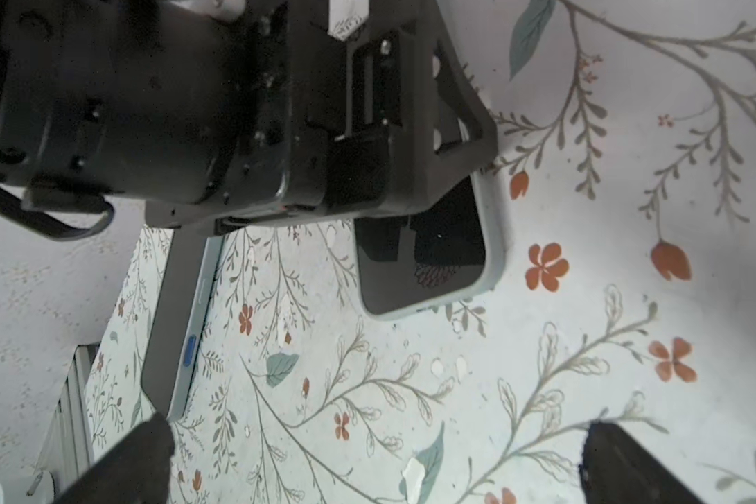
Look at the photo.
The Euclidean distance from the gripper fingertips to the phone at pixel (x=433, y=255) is 4 inches.
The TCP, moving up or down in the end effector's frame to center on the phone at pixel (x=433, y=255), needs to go 1 inch down.
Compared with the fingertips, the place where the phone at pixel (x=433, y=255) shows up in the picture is higher.
